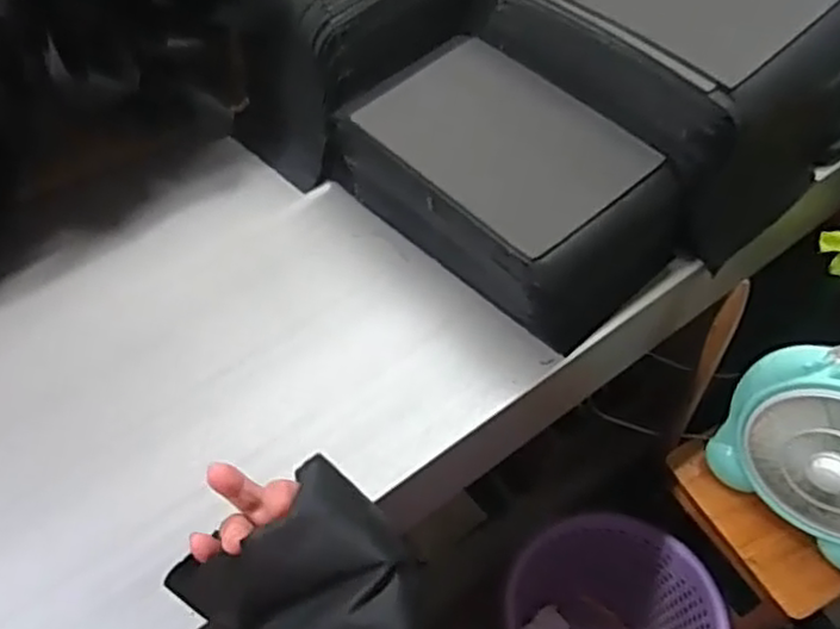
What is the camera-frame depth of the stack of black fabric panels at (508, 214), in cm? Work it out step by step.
Edges: (384, 82), (648, 282)
Physical span across the view ≈ 29.3 cm
Span in pixels = √((648 - 384)² + (282 - 82)²) = 331 px
Focal length ≈ 750 px
Distance = focal length · physical span / span in pixels = 750 · 29.3 / 331 = 66.4 cm
